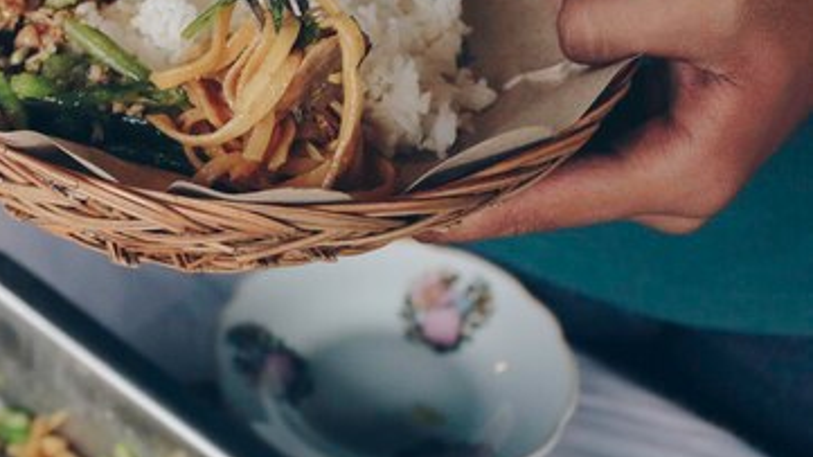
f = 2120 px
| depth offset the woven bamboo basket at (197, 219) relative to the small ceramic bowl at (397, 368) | -19 centimeters. |
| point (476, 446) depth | 74 centimeters. |
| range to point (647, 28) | 63 centimeters. |
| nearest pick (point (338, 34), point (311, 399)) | Point (338, 34). |
